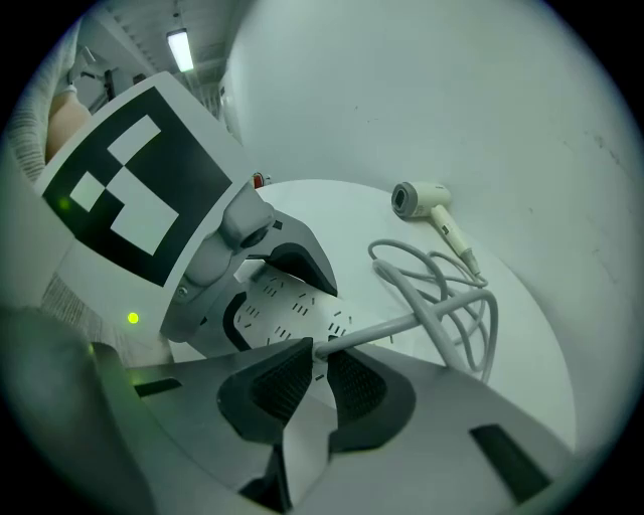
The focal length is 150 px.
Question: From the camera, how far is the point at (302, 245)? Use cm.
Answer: 13.4 cm.

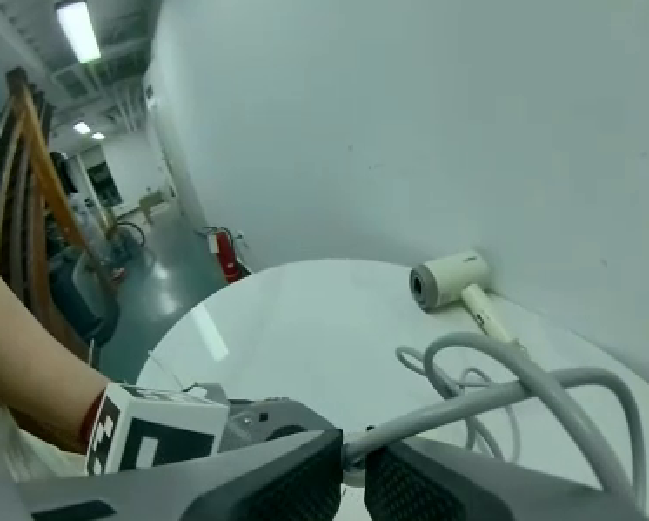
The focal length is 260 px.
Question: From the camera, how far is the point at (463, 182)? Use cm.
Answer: 36.4 cm.

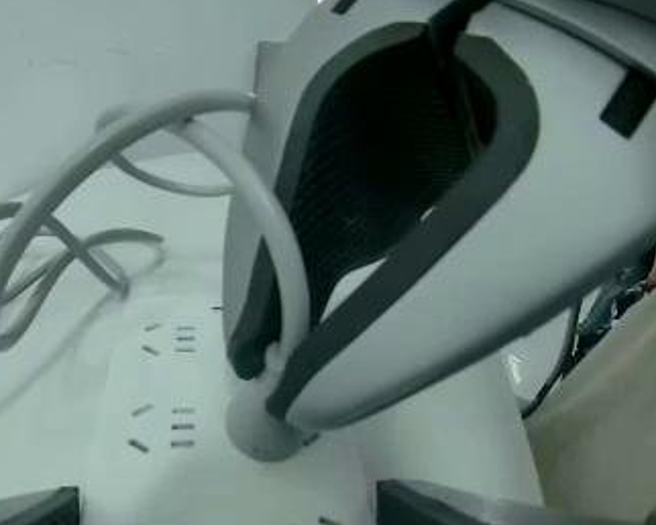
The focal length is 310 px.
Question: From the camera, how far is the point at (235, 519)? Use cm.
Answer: 6.3 cm.

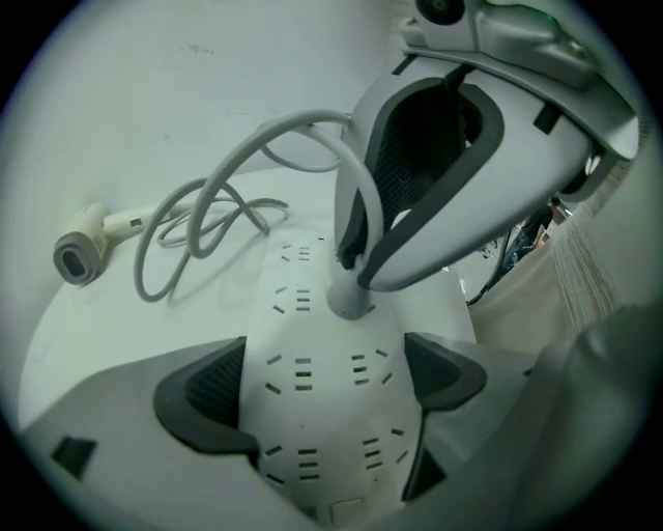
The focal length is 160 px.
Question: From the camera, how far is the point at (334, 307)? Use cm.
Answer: 9.6 cm.

